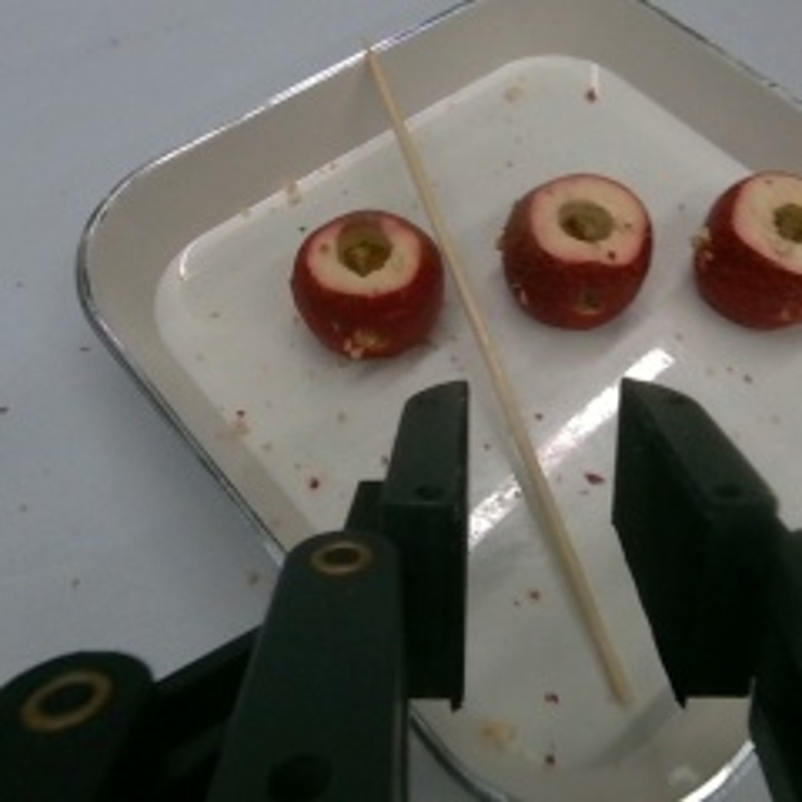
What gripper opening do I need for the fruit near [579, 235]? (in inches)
1.1

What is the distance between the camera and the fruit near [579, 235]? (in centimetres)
15.0

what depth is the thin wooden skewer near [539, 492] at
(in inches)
5.3

